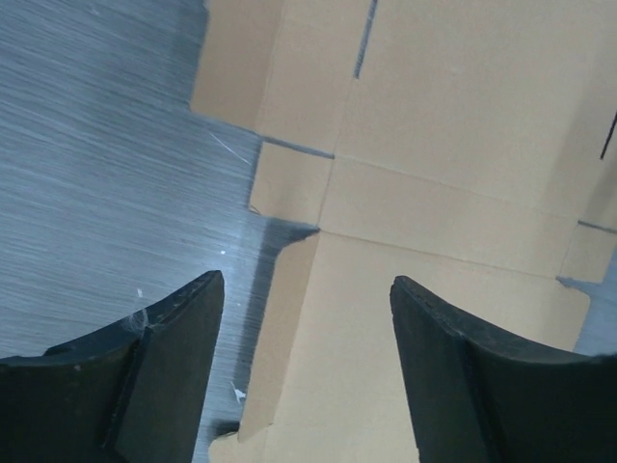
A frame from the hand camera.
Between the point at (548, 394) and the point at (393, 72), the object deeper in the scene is the point at (393, 72).
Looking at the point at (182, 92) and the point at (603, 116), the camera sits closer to the point at (182, 92).
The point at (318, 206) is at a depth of 11.9 in.
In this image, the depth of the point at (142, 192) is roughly 10.7 in.
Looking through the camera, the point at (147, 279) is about 11.2 in away.
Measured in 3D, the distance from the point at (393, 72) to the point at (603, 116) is 8.4 in.
